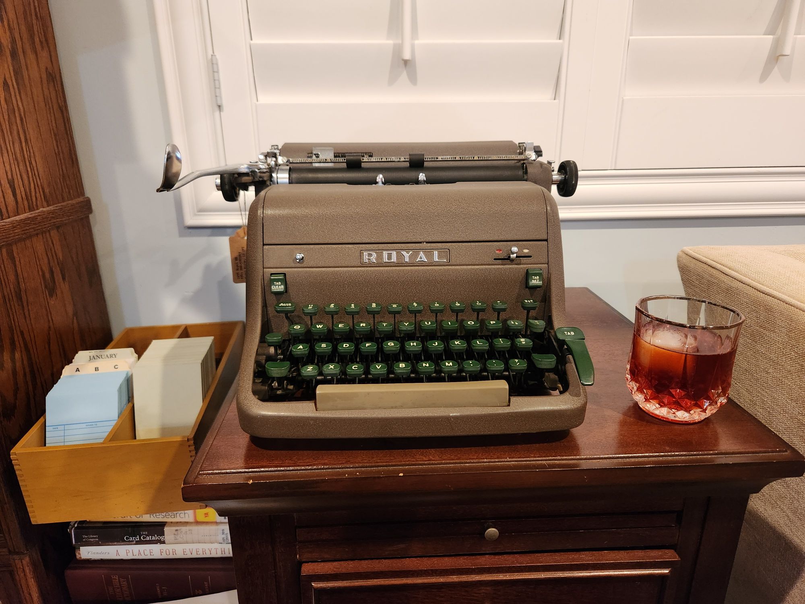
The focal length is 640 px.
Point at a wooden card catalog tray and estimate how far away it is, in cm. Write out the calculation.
Pixel: (124, 455)
Opposite edges: (34, 522), (241, 347)
Span in the image = √((241 − 34)² + (522 − 347)²) = 271 px
Actual span ≈ 30.6 cm
Distance = focal length × actual span ÷ span in the image = 640 × 30.6 ÷ 271 = 72.3 cm
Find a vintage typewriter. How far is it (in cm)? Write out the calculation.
Pixel: (405, 290)
Opposite edges: (161, 187), (583, 335)
Span in the image = √((583 − 161)² + (335 − 187)²) = 447 px
Actual span ≈ 41.4 cm
Distance = focal length × actual span ÷ span in the image = 640 × 41.4 ÷ 447 = 59.3 cm
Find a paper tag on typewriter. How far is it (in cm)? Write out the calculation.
Pixel: (238, 255)
Opposite edges: (238, 228), (238, 282)
Span in the image = 282 − 228 = 54 px
Actual span ≈ 6.8 cm
Distance = focal length × actual span ÷ span in the image = 640 × 6.8 ÷ 54 = 80.6 cm
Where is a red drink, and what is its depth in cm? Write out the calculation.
Pixel: (679, 370)
Opposite edges: (628, 359), (731, 381)
Span in the image = √((731 − 628)² + (381 − 359)²) = 105 px
Actual span ≈ 9.0 cm
Distance = focal length × actual span ÷ span in the image = 640 × 9.0 ÷ 105 = 54.9 cm
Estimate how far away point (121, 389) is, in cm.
77.2
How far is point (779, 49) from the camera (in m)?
0.884
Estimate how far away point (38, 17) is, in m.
0.783
